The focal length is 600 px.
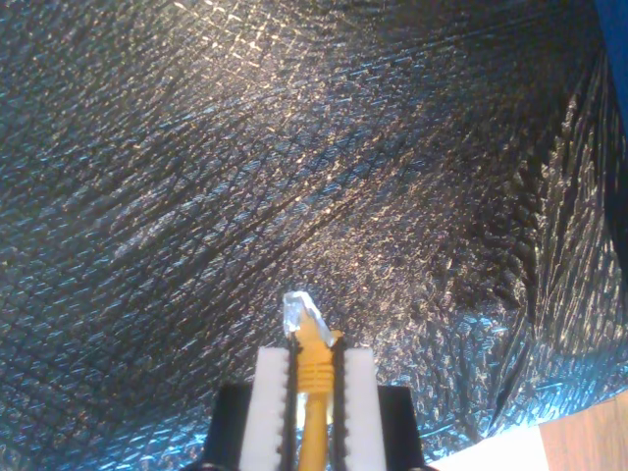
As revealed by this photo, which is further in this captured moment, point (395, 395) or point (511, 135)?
point (511, 135)

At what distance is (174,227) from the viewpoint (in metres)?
0.324

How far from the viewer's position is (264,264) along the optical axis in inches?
12.86

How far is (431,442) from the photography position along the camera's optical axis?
333 mm

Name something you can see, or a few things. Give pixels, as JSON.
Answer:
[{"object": "clear plastic clip connector", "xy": [299, 311]}]

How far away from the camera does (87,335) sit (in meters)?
0.320

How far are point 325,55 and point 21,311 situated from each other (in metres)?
0.213

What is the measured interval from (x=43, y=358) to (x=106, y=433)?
5.2 cm

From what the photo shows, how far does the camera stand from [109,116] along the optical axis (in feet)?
1.057

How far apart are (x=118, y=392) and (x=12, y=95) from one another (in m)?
0.167

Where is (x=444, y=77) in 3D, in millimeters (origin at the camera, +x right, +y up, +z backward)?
(69, 88, -338)

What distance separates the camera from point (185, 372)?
1.059 feet

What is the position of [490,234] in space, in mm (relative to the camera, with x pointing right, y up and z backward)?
(95, -1, -336)

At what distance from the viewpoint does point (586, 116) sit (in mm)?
345

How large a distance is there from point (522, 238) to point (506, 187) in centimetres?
3.0

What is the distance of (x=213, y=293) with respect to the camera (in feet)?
1.064
